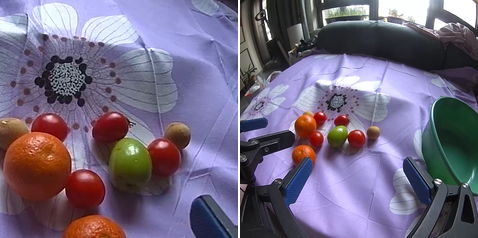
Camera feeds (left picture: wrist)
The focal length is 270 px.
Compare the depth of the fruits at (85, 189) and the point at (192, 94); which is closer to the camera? The fruits at (85, 189) is in front.
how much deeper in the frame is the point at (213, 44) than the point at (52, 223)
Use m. Just about 0.216 m.
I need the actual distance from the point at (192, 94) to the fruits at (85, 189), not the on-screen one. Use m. Just about 0.168 m.
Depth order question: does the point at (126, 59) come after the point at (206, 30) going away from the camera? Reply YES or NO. NO
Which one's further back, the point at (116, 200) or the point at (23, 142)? I think the point at (116, 200).
